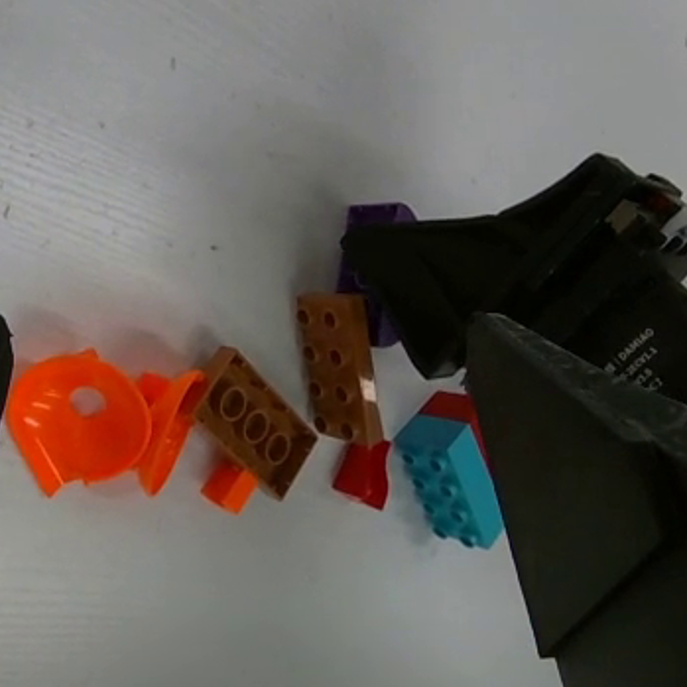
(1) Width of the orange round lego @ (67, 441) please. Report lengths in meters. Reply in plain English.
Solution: 0.045 m wide.
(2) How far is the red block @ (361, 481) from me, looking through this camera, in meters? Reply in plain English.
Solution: It's 0.345 m away.
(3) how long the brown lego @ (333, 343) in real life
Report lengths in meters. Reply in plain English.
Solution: 0.064 m or so.
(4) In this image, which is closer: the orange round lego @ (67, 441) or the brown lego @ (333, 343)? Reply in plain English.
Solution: The nearer one is the orange round lego.
